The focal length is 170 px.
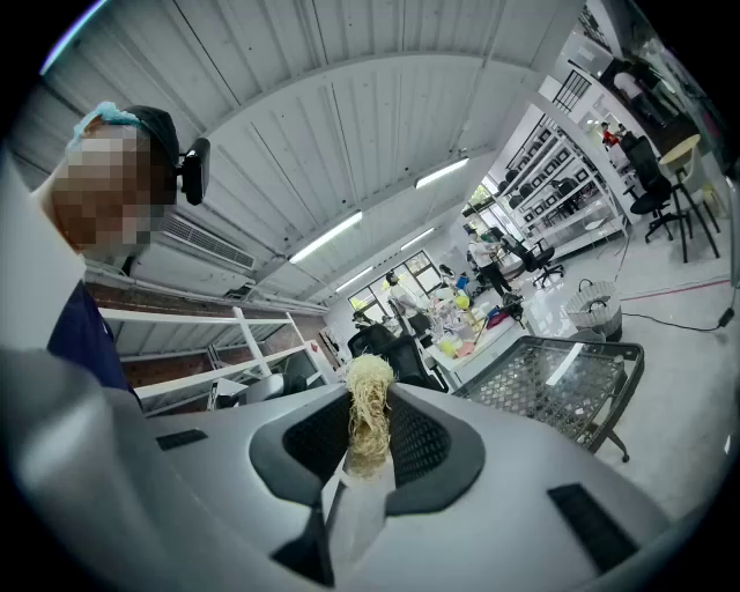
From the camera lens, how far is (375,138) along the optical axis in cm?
163.6

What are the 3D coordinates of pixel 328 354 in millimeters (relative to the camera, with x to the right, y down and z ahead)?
(-1047, 1432, 4114)

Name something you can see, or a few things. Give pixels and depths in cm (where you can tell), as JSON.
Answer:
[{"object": "scrubber", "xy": [370, 417], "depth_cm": 8.6}, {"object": "table", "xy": [555, 376]}]

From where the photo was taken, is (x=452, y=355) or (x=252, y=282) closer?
(x=452, y=355)

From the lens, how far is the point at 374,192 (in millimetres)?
2555

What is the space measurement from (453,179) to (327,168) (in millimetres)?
3081

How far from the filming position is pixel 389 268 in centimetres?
500.0

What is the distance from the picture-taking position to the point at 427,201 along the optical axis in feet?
12.025

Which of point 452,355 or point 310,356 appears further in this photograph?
point 310,356

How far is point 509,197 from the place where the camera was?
301.0 centimetres

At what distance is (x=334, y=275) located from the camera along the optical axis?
4216 millimetres

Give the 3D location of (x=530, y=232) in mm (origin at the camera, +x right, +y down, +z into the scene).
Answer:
(3548, -1417, 2994)

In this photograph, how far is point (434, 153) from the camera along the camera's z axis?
2336 mm

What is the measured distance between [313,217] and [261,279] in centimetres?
119.7

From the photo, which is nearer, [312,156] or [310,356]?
[312,156]

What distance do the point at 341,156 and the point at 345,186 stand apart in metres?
0.473

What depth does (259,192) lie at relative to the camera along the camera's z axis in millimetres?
1473

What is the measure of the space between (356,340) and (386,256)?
3954 millimetres
